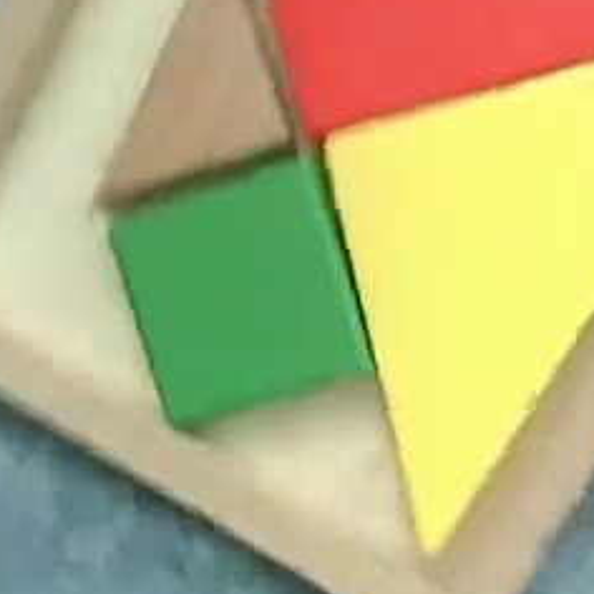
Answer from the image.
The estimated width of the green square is 3 centimeters.
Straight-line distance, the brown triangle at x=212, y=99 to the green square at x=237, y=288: 3 centimeters.
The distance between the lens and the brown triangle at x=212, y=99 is 17 centimeters.
